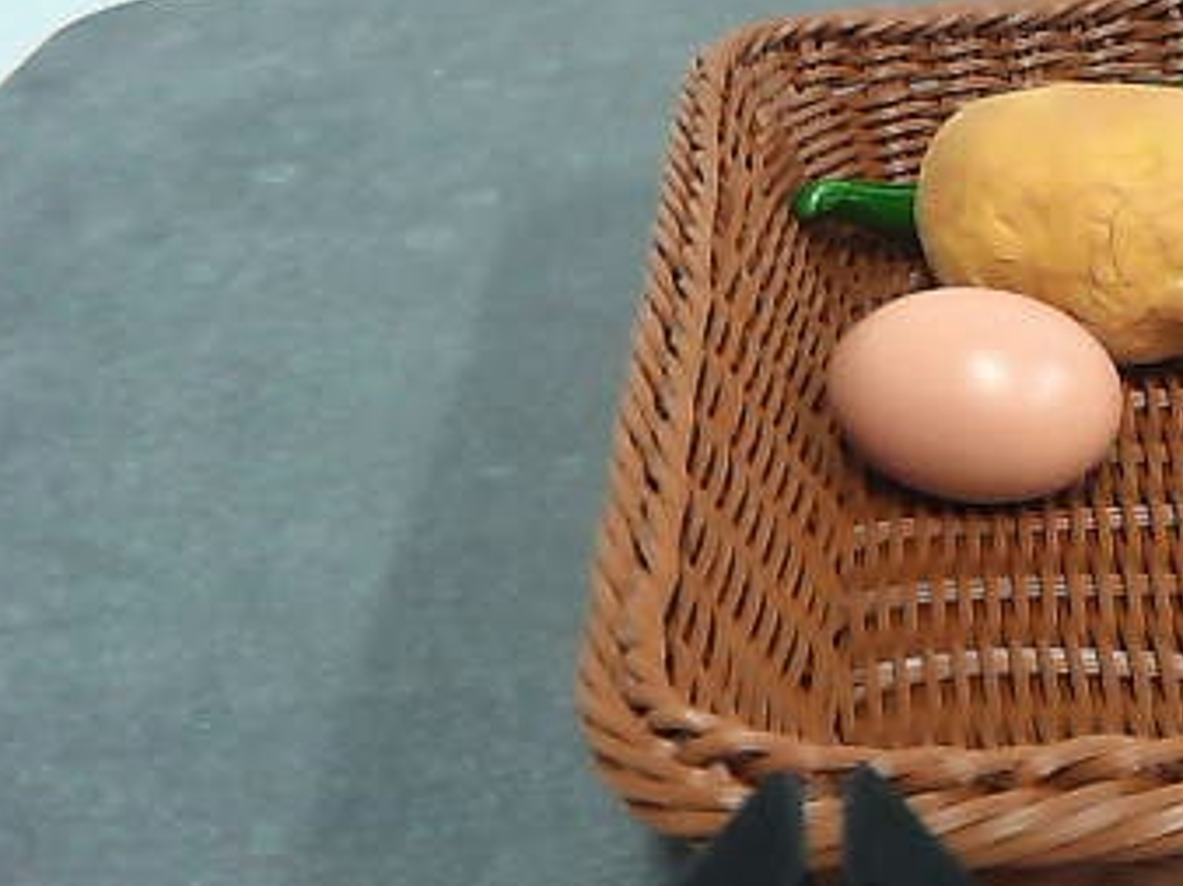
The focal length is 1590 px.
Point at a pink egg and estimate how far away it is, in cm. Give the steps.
Position in the image: (981, 397)
Opposite edges: (831, 395), (1125, 395)
Size in the image = 1125 - 831 = 294 px
Actual size: about 5.9 cm
Depth = focal length * actual size / size in the image = 1590 * 5.9 / 294 = 31.9 cm
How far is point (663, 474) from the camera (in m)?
0.258
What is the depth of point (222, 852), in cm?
27.9
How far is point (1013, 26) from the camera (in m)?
0.430
